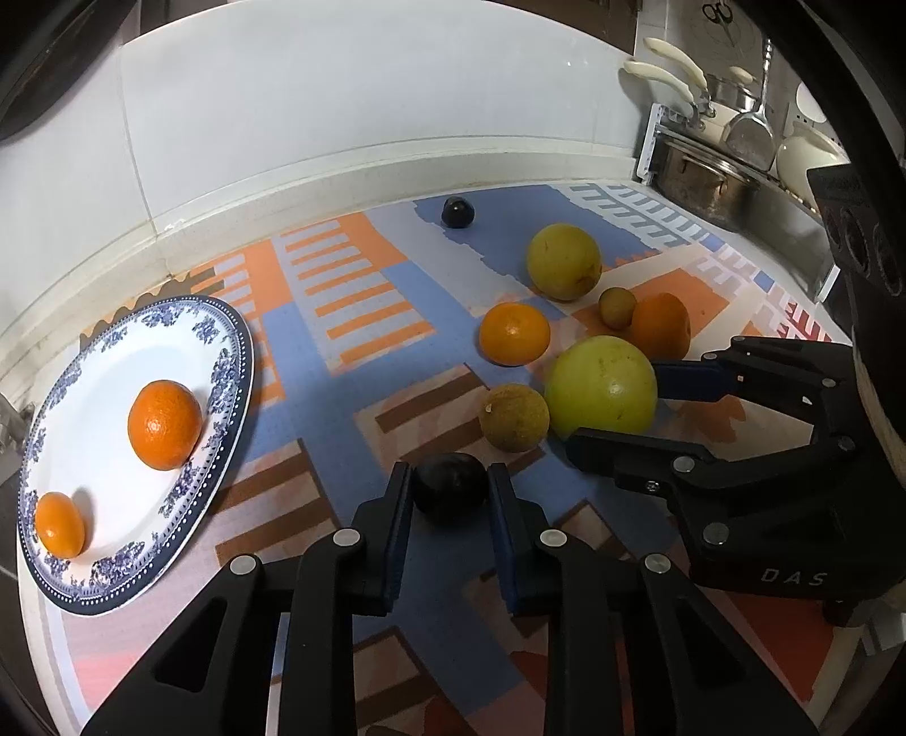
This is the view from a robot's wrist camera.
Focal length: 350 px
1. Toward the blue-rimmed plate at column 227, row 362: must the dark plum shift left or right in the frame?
left
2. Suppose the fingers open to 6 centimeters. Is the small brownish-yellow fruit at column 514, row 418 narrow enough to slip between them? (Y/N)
Y
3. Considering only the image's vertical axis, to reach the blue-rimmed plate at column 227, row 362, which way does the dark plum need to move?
up
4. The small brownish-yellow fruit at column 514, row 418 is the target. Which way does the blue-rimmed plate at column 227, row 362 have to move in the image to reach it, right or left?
right
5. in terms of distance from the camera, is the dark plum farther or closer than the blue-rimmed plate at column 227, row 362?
closer
